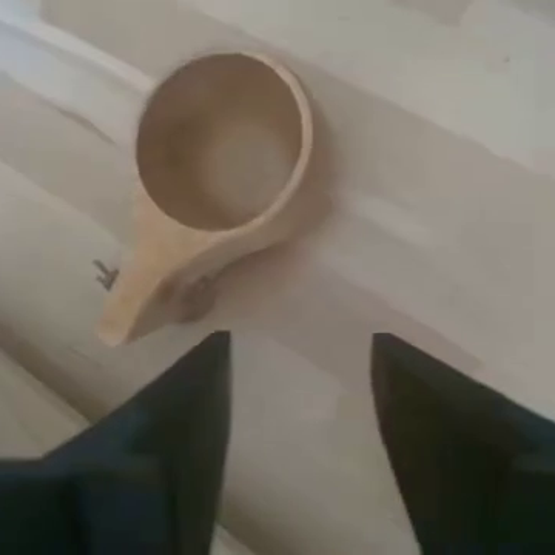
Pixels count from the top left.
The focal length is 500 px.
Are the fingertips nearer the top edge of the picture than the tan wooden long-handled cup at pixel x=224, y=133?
No.

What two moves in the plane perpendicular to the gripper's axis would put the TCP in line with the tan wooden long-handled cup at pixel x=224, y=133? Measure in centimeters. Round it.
To center the tan wooden long-handled cup at pixel x=224, y=133 on the tool axis, the gripper moves 3 centimeters to the left and 3 centimeters up.

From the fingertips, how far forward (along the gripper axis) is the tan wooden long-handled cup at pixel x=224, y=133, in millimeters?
The tan wooden long-handled cup at pixel x=224, y=133 is 200 millimeters ahead.

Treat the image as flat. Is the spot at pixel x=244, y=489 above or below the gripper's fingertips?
In the image, the spot at pixel x=244, y=489 is below the gripper's fingertips.

